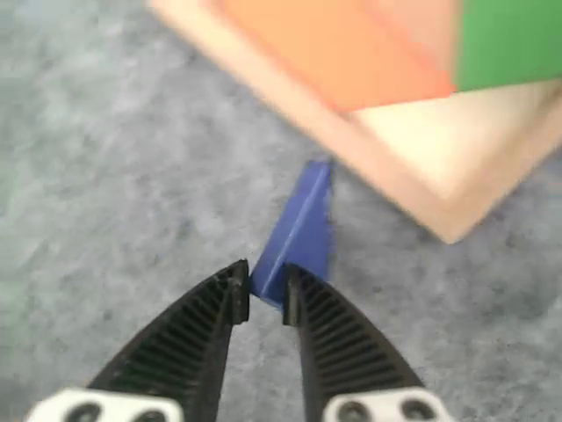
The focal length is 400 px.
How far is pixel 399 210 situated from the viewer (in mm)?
140

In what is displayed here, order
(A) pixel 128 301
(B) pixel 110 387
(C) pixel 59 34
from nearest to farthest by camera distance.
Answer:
(B) pixel 110 387, (C) pixel 59 34, (A) pixel 128 301

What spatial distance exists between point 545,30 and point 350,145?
66 millimetres

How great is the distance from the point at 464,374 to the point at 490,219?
69 millimetres

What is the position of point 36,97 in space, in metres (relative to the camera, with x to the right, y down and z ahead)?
(-0.072, -0.033, 0.121)

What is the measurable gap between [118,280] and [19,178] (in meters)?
0.046

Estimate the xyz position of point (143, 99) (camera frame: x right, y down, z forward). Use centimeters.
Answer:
(-4.1, -3.2, 12.2)

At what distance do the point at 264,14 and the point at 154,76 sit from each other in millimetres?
37

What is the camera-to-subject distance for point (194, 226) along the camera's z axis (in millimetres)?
138

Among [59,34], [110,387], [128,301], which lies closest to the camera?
[110,387]

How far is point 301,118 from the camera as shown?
0.123 m

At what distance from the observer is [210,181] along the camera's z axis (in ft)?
0.436

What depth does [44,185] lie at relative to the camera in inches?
5.13

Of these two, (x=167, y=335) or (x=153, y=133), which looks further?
(x=153, y=133)

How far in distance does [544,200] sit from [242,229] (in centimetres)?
10.6

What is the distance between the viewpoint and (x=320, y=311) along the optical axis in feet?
0.346

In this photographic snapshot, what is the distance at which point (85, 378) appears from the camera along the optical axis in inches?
6.24

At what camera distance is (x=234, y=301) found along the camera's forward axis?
112 millimetres

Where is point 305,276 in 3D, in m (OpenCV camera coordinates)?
(0.008, 0.021, 0.118)

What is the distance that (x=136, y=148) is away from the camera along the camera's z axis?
0.128 metres

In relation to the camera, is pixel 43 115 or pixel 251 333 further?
pixel 251 333

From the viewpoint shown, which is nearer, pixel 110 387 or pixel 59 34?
pixel 110 387

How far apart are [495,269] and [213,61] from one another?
12.4cm
